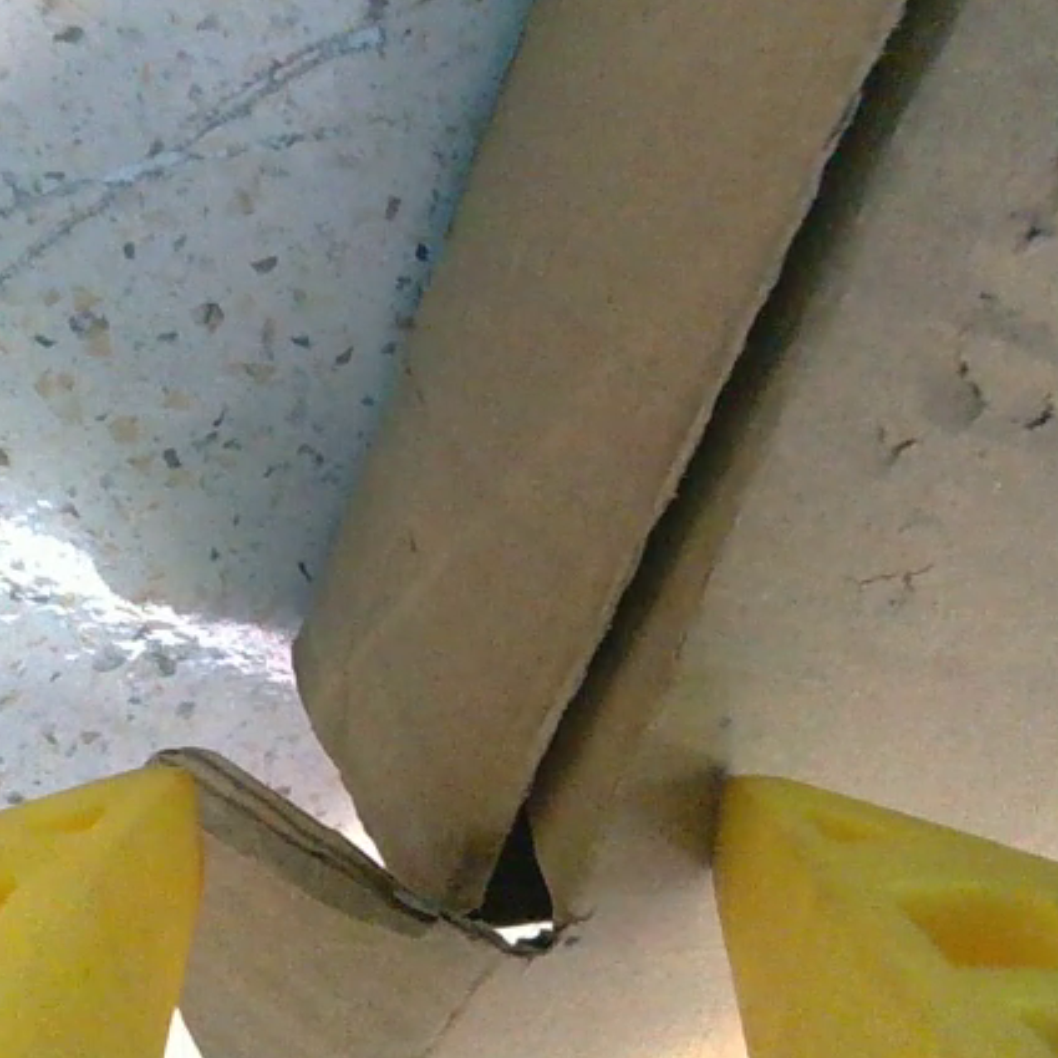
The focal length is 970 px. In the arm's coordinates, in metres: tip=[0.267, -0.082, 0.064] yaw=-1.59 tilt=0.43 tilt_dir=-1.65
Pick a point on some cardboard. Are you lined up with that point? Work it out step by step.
Cardboard: pixel (718, 11)
Where the gripper would land: (431, 780)
Offset right in the image ≈ 0.029 m
Offset up in the image ≈ 0.071 m
Image right, in the arm's axes = (cos(yaw), sin(yaw)) = (cos(-1.59), sin(-1.59)) = (-0.019, -1.000)
Image up, in the arm's axes = (-sin(yaw), cos(yaw)) = (1.000, -0.019)
Move = offset right × image right + offset up × image up = 0.029 × (-0.019, -1.000) + 0.071 × (1.000, -0.019) = (0.070, -0.030) m
New position = tip + move = (0.267, -0.082) + (0.070, -0.030) = (0.337, -0.112) m
Length of the move = √(0.070² + (-0.030)²) = 0.076 m
Lined up (within 0.02 m)? 0.076 ≥ 0.02, so no
